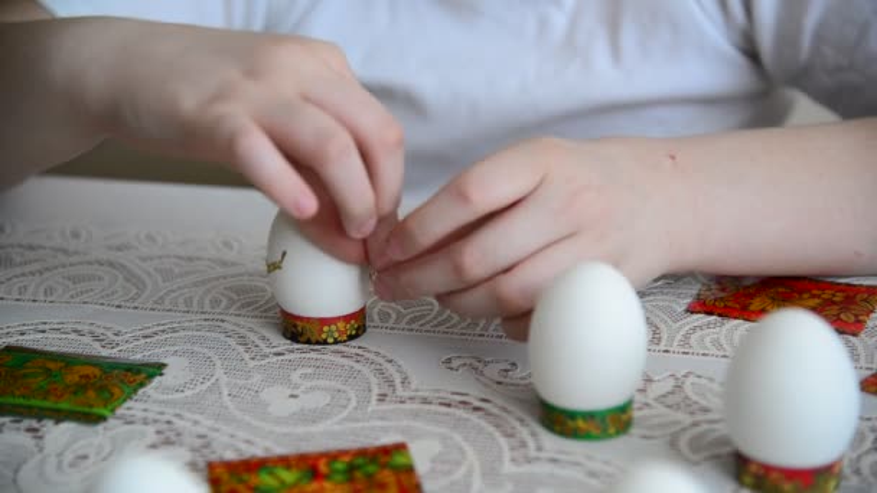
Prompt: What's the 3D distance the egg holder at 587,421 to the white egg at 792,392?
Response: Around 7.7 centimetres

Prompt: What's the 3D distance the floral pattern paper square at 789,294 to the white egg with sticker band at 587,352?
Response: Around 16.8 centimetres

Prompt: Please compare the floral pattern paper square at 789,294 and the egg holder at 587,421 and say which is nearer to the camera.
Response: The egg holder

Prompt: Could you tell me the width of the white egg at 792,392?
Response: Around 4.4 centimetres

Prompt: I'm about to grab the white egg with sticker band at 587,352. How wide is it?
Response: Around 4.2 centimetres

